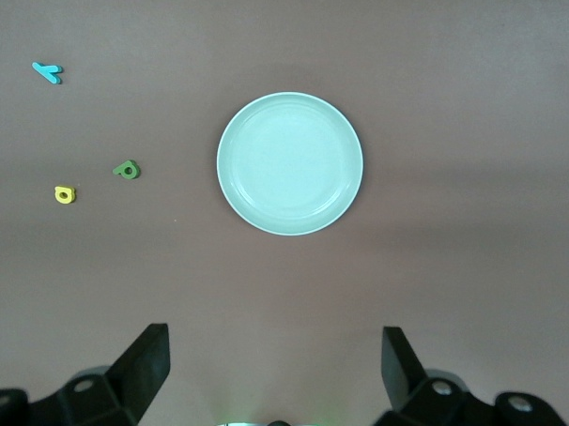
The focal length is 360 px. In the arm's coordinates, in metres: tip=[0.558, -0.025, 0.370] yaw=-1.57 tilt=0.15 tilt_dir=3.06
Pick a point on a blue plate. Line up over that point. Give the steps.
Blue plate: pixel (291, 158)
Where the gripper would land: (295, 176)
Gap right in the picture ≈ -0.006 m
Gap up in the picture ≈ 0.025 m
Picture right, in the arm's axes = (cos(yaw), sin(yaw)) = (cos(-1.57), sin(-1.57)) = (0.001, -1.000)
Picture up, in the arm's axes = (-sin(yaw), cos(yaw)) = (1.000, 0.001)
Move = gap right · picture right + gap up · picture up = -0.006 · (0.001, -1.000) + 0.025 · (1.000, 0.001) = (0.025, 0.006) m
Goal = tip + move = (0.558, -0.025) + (0.025, 0.006) = (0.583, -0.019) m
Distance to move = √(0.025² + 0.006²) = 0.026 m
Lined up already (within 0.02 m)? 0.026 ≥ 0.02, so no
